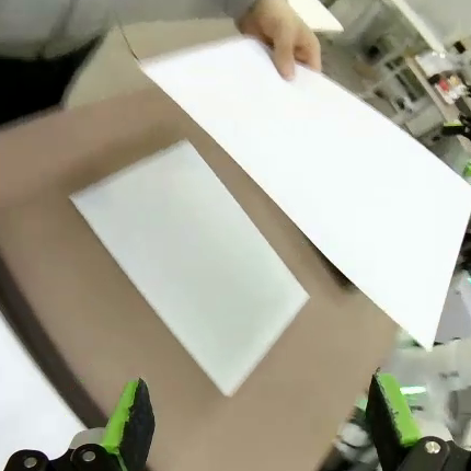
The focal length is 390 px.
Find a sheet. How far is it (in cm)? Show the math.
Position in the image: (186, 243)
Opposite edges: (127, 168), (269, 349)
Apparent size = sqrt((269 - 127)^2 + (349 - 168)^2) = 230 px
True size: about 29.8 cm
Depth = focal length * true size / apparent size = 390 * 29.8 / 230 = 50.5 cm
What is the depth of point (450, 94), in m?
1.875
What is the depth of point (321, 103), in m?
0.375
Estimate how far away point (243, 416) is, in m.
0.453
